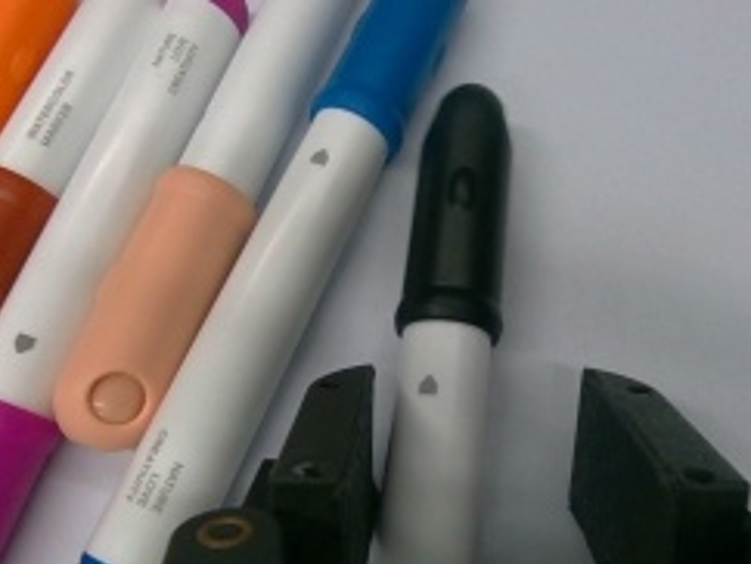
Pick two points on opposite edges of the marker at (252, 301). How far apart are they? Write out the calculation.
Physical size ~ 1.4 cm
Edges: (224, 287), (301, 326)
Apparent size = sqrt((301 - 224)**2 + (326 - 287)**2) = 86 px
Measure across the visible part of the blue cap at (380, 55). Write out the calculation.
Physical size ~ 1.6 cm
Edges: (350, 40), (427, 79)
Apparent size = sqrt((427 - 350)**2 + (79 - 40)**2) = 86 px
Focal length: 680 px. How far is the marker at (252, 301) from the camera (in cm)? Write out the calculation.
Depth = focal length * physical size / apparent size = 680 * 1.4 / 86 = 11.1 cm
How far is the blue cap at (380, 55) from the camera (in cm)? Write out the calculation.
Depth = focal length * physical size / apparent size = 680 * 1.6 / 86 = 12.7 cm
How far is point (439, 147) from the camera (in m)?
0.10
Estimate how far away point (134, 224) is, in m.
0.12
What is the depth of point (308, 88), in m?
0.14
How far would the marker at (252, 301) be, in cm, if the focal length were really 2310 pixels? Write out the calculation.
Depth = focal length * physical size / apparent size = 2310 * 1.4 / 86 = 37.6 cm
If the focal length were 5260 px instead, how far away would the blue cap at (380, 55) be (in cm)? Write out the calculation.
Depth = focal length * physical size / apparent size = 5260 * 1.6 / 86 = 97.9 cm
